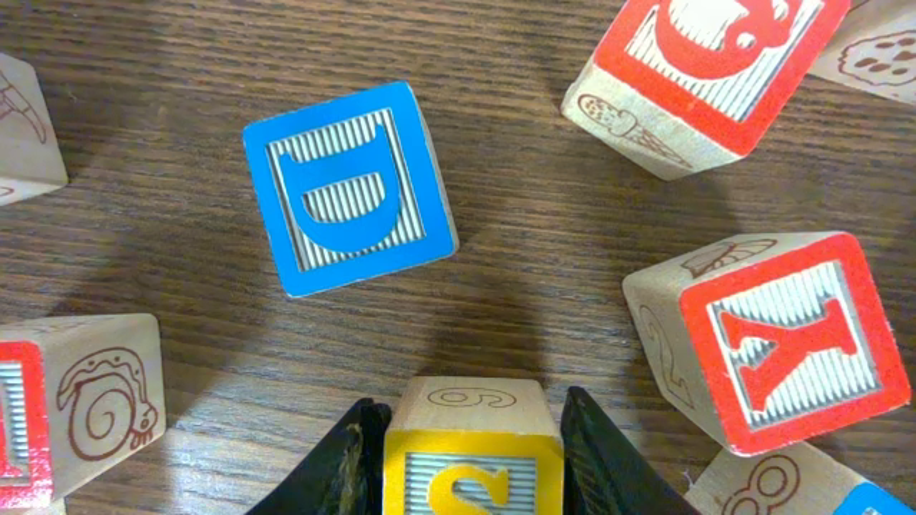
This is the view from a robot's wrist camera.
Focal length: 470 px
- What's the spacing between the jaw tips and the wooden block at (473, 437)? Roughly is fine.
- about 0.02 meters
